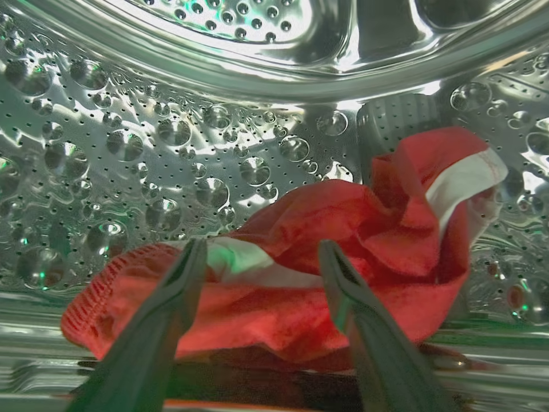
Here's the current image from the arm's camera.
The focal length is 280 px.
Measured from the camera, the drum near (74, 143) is 20.4cm away.
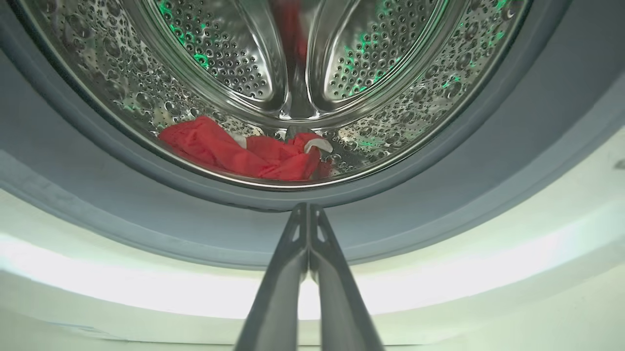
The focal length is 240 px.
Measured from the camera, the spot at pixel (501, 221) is 15.2cm away.
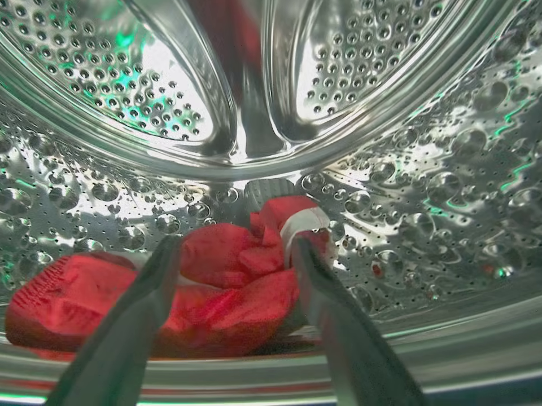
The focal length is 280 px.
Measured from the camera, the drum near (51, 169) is 26.2cm away.
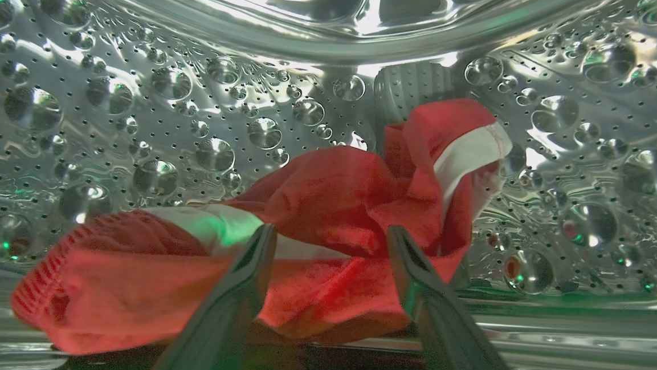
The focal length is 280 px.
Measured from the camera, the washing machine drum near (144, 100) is 20.7cm away.
